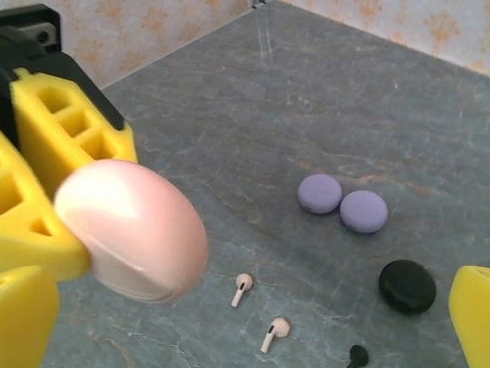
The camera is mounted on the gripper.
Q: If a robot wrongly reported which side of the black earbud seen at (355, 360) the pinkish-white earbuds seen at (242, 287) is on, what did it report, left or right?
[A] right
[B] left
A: A
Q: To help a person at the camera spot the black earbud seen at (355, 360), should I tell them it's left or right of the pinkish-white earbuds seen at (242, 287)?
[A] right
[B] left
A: A
